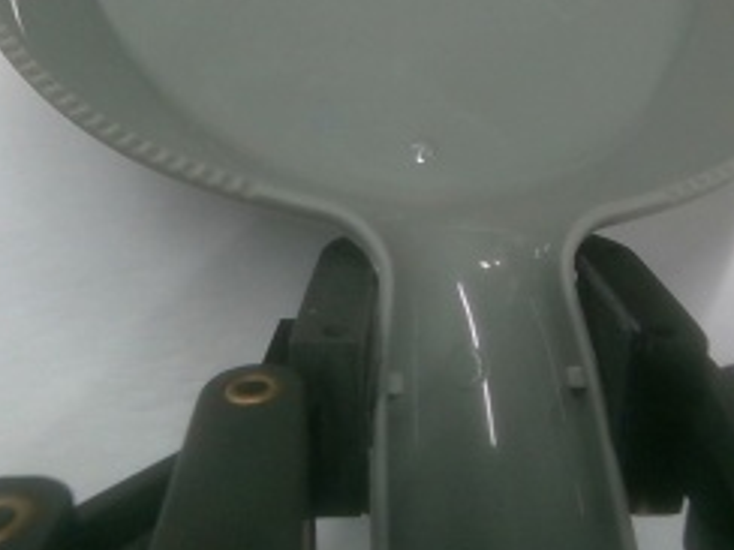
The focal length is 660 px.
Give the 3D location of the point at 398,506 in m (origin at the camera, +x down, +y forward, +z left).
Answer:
(0.026, 0.075, -0.004)

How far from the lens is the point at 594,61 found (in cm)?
15.1

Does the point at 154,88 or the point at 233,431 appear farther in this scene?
the point at 154,88

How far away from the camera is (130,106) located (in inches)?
4.28

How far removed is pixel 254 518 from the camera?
0.06 meters

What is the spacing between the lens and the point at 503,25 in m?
0.15

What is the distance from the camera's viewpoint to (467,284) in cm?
8.9

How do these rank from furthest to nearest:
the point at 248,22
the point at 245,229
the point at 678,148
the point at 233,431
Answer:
the point at 245,229 → the point at 248,22 → the point at 678,148 → the point at 233,431

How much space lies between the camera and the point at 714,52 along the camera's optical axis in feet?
0.47

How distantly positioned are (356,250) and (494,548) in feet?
0.14

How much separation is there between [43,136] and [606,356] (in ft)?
0.48

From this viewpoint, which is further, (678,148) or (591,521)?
(678,148)

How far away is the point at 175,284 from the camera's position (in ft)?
0.51

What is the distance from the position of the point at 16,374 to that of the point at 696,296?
0.536 ft

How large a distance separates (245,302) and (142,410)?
0.105 feet

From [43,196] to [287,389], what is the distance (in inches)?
4.60

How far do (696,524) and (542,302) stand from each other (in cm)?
3.1

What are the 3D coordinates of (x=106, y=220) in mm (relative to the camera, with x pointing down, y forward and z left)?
(-13, 160, 62)

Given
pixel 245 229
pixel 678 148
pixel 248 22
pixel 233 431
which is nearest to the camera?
pixel 233 431

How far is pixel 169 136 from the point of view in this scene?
101 mm

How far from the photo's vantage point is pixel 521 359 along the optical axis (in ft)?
0.27

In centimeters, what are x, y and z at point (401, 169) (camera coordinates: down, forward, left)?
(-2.2, 13.3, -0.7)

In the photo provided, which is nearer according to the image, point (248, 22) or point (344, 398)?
point (344, 398)
